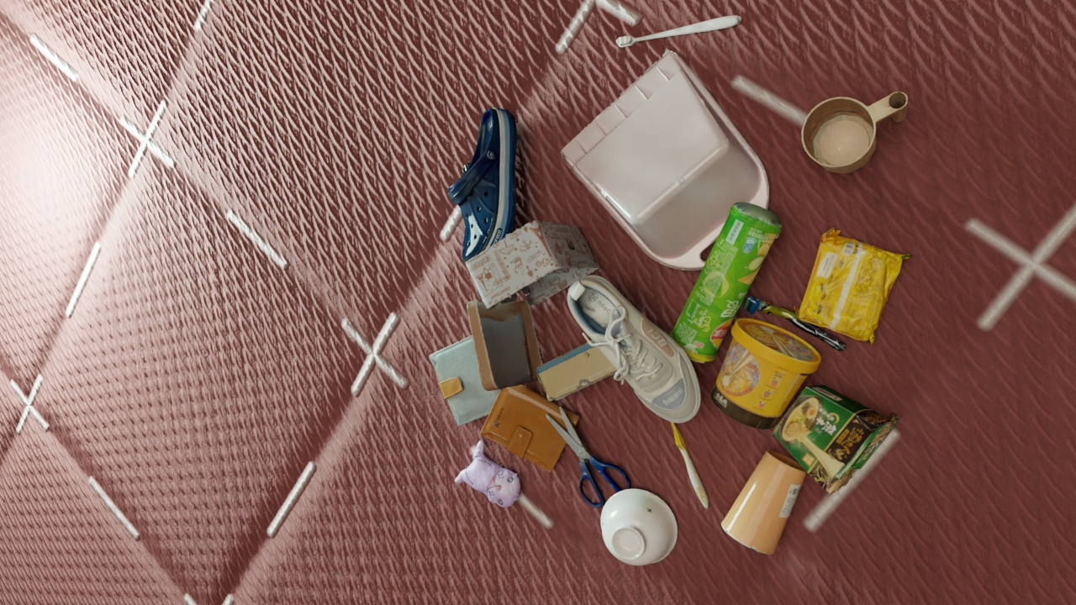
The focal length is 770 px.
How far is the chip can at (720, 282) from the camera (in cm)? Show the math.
Opposite edges: (762, 207), (688, 356)
Real size parallel to the image plane ≈ 22.5 cm
Apparent size = √((762 - 688)² + (356 - 207)²) = 166 px
Depth = focal length × real size / apparent size = 770 × 22.5 / 166 = 104.4 cm
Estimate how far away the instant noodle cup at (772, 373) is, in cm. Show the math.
Opposite edges: (783, 328), (741, 422)
Real size parallel to the image plane ≈ 13.7 cm
Apparent size = √((783 - 741)² + (422 - 328)²) = 103 px
Depth = focal length × real size / apparent size = 770 × 13.7 / 103 = 102.4 cm
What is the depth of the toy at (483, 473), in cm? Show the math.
Opposite edges: (463, 468), (518, 499)
Real size parallel to the image plane ≈ 10.2 cm
Apparent size = √((518 - 463)² + (499 - 468)²) = 63 px
Depth = focal length × real size / apparent size = 770 × 10.2 / 63 = 124.7 cm
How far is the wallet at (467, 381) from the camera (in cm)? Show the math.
Opposite edges: (448, 345), (484, 417)
Real size parallel to the image plane ≈ 13.2 cm
Apparent size = √((484 - 448)² + (417 - 345)²) = 80 px
Depth = focal length × real size / apparent size = 770 × 13.2 / 80 = 127.0 cm
